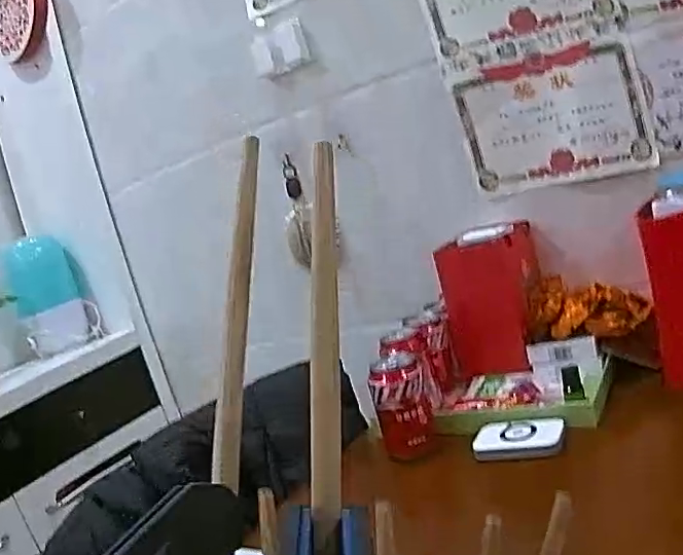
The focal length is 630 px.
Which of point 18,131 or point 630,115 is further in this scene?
point 18,131

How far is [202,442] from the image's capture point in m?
0.717

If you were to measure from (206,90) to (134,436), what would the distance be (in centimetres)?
74.7

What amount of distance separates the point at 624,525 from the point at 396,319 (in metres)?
0.642

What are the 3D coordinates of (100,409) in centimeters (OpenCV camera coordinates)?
(-51.2, 27.0, 125.9)

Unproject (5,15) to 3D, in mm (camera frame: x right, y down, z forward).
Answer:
(-781, -650, 1269)

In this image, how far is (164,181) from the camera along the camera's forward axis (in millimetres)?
1257

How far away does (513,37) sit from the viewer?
844 millimetres

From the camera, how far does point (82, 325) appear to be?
4.565 feet

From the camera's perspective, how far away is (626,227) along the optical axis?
0.829 meters

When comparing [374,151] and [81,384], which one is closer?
[374,151]

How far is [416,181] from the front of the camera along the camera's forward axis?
0.981 meters

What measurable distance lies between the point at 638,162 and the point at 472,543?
0.575 meters

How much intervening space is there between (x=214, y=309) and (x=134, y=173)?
1.129 feet

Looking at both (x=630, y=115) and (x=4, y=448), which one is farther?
(x=4, y=448)

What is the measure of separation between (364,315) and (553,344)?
39.5cm

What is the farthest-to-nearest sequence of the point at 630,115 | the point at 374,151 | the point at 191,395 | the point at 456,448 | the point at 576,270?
the point at 191,395 → the point at 374,151 → the point at 576,270 → the point at 630,115 → the point at 456,448

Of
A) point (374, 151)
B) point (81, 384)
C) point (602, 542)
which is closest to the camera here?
point (602, 542)

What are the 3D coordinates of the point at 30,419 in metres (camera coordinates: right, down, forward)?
(-0.612, 0.265, 1.118)

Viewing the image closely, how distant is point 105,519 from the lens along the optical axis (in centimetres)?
61.6

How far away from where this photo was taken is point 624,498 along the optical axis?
1.587 feet

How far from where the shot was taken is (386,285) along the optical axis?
1.055 m

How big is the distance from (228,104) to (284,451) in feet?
2.164
